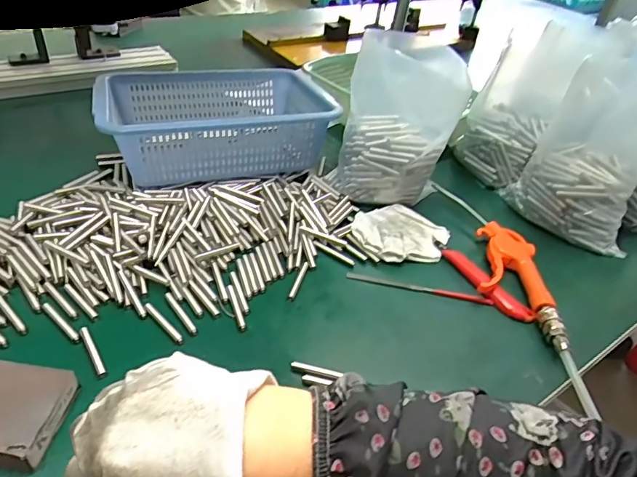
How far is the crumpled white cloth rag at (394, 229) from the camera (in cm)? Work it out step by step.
Edge pixels: (355, 215), (440, 258)
Physical size ≈ 11.8 cm
Size in pixels = √((440 − 355)² + (258 − 215)²) = 95 px
Focal length ≈ 460 px
Depth = focal length × physical size / size in pixels = 460 × 11.8 / 95 = 57.1 cm
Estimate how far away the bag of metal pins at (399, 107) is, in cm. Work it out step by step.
Edge pixels: (417, 33), (367, 203)
Physical size ≈ 22.9 cm
Size in pixels = √((417 − 367)² + (203 − 33)²) = 177 px
Depth = focal length × physical size / size in pixels = 460 × 22.9 / 177 = 59.5 cm
